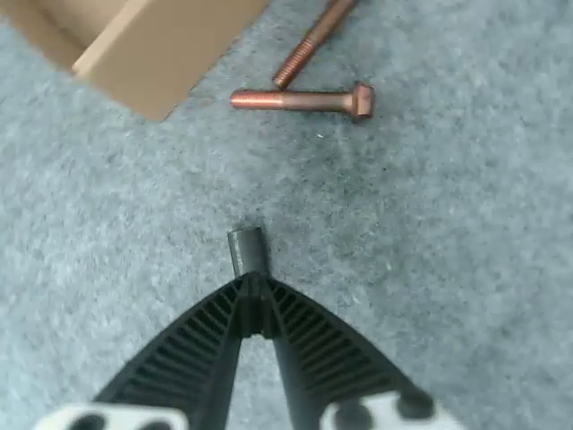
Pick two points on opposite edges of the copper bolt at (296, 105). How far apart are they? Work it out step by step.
Real size ≈ 6.8 cm
Edge pixels: (244, 109), (374, 100)
Size in the image = √((374 - 244)² + (109 - 100)²) = 130 px
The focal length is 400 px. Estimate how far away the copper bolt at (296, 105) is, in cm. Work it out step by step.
Depth = focal length × real size / size in the image = 400 × 6.8 / 130 = 20.9 cm
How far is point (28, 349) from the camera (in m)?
0.237
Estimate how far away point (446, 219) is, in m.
0.197
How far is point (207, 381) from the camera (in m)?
0.082
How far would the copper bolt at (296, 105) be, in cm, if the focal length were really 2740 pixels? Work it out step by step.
Depth = focal length × real size / size in the image = 2740 × 6.8 / 130 = 143.3 cm
